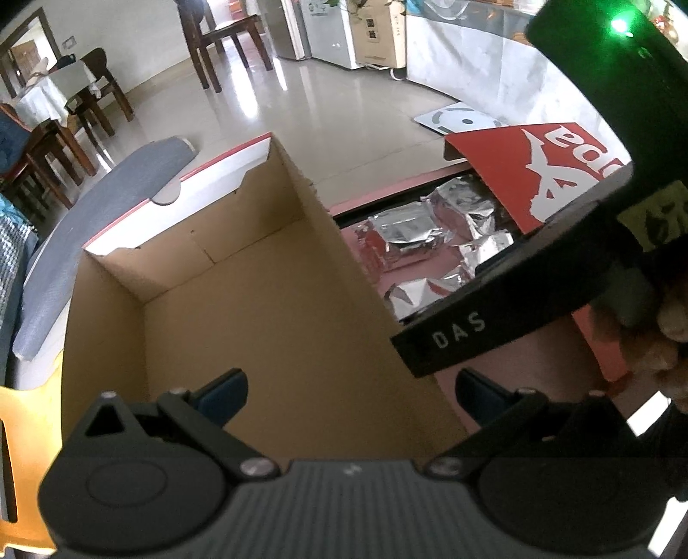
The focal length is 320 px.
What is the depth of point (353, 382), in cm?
25.1
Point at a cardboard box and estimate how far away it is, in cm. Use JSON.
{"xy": [378, 26], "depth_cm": 96.3}
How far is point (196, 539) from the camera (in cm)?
3.5
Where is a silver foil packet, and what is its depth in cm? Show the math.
Position in the image: (402, 235)
Endpoints: (360, 249), (439, 224)
Size in pixels = √((439 − 360)² + (249 − 224)²) = 83 px
True size ≈ 7.9 cm
Distance = focal length × true size / size in pixels = 320 × 7.9 / 83 = 30.5 cm
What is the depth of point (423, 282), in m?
0.256
